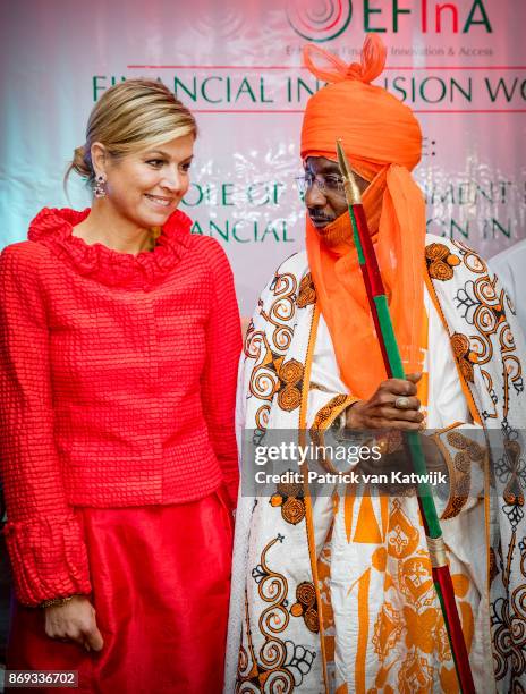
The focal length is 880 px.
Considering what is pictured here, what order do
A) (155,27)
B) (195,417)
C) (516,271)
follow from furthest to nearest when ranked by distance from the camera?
1. (155,27)
2. (516,271)
3. (195,417)

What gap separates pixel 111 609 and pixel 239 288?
6.94 feet

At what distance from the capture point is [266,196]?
4078mm

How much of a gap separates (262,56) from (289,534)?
7.87 ft

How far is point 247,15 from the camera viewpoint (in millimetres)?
3912

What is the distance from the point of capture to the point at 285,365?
240cm

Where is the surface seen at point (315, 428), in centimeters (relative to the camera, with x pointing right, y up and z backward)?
(14, -21, -229)

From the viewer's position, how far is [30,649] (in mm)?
2219

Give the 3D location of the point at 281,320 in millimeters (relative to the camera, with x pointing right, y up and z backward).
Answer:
(53, 75, -2471)

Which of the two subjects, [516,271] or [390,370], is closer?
[390,370]

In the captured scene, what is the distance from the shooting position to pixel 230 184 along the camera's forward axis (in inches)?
159

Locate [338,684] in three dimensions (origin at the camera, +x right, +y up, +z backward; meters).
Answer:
(0.20, -0.88, -2.30)

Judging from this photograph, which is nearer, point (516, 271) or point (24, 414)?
point (24, 414)

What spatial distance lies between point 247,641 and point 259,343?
0.80 m

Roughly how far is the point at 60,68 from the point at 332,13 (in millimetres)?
1230

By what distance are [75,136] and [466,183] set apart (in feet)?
5.93

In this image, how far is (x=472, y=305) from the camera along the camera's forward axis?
238 centimetres

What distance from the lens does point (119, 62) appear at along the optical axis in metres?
3.90

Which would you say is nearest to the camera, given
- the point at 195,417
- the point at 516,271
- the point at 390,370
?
the point at 390,370

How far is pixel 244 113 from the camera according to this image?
13.0ft

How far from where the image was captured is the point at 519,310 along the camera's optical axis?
10.1 feet

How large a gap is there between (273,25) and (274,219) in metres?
0.86

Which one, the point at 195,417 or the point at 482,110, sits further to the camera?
the point at 482,110
